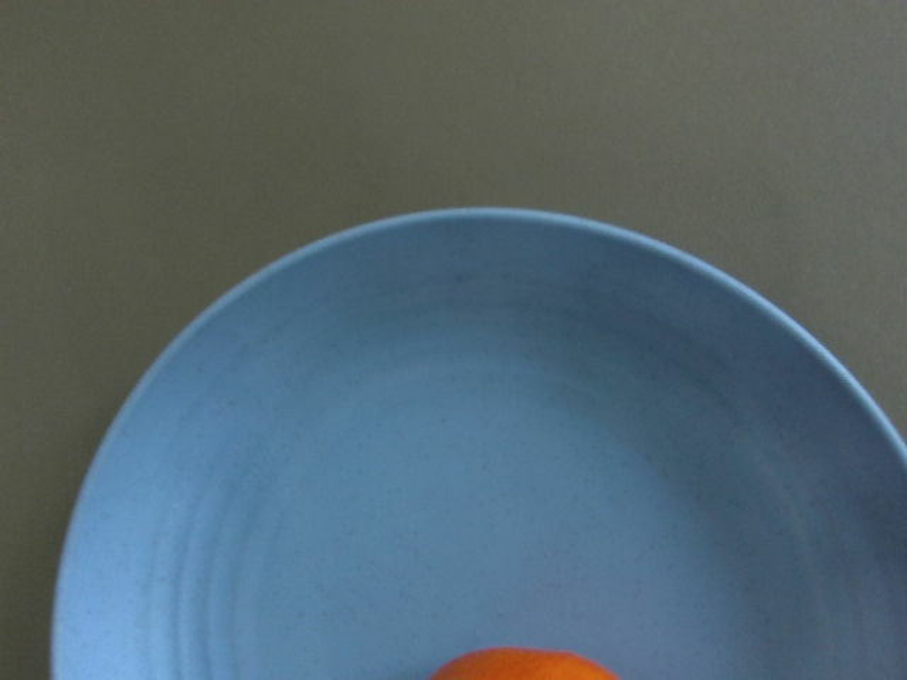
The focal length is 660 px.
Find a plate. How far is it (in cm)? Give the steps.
Location: (458, 431)
Opposite edges: (479, 208), (479, 646)
Apparent span = 646 − 208 = 438 px
True span ≈ 12.7 cm
Depth = focal length × true span ÷ apparent span = 660 × 12.7 ÷ 438 = 19.1 cm
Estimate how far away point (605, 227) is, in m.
0.174
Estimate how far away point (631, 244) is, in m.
0.173
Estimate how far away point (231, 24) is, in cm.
22.2
